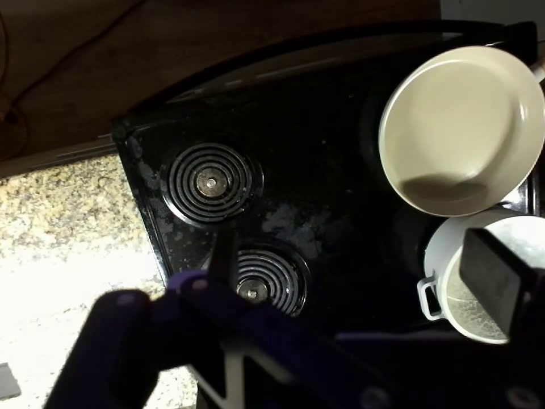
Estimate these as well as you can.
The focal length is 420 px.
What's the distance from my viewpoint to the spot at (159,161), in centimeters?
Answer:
72.5
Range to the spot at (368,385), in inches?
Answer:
2.8
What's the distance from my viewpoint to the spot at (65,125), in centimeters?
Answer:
152.8
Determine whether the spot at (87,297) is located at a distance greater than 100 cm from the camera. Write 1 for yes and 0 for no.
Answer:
0
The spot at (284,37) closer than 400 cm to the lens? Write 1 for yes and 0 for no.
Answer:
1
